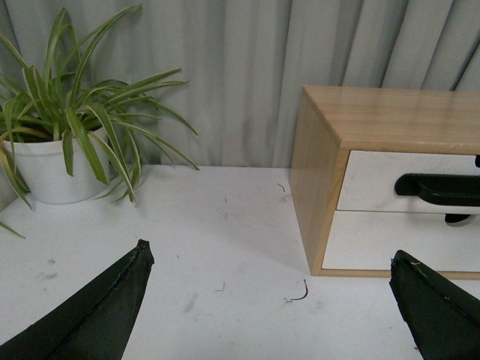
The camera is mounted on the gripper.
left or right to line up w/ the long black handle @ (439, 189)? My answer: right.
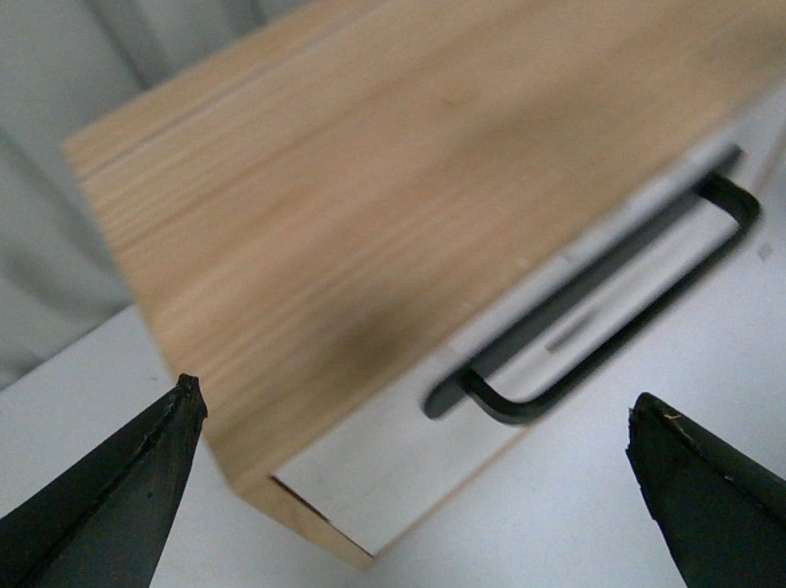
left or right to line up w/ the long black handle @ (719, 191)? My answer: right.
